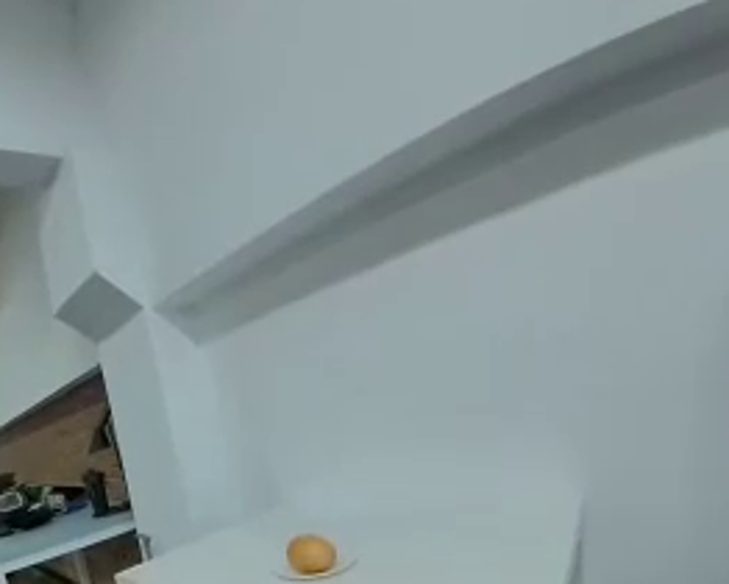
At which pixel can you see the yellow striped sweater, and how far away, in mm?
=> Not found.
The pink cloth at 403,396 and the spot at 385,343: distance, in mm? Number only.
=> Not visible.
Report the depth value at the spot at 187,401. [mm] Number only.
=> 1250
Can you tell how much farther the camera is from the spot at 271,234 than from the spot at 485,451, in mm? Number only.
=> 160
